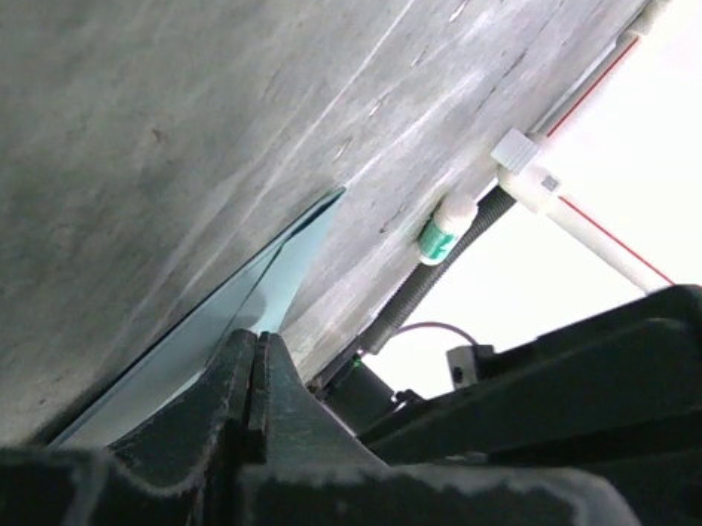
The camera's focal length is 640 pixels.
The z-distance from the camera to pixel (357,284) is 30 cm.
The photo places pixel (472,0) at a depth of 11 cm.
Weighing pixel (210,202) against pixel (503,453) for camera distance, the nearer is pixel (210,202).
